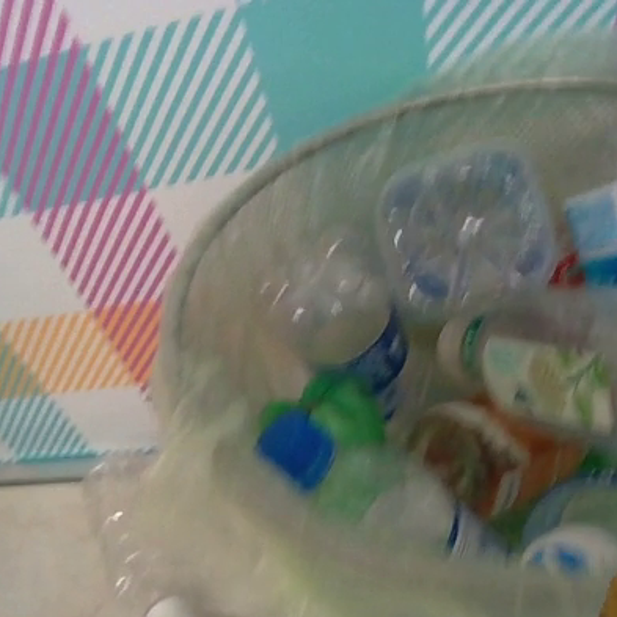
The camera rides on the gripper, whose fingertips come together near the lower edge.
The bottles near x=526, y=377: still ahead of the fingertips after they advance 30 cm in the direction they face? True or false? False
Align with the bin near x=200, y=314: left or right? Left
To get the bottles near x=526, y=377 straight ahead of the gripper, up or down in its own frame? Down
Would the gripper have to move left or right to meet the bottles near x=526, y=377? Right
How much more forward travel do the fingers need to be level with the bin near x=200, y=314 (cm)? Around 17.1 cm
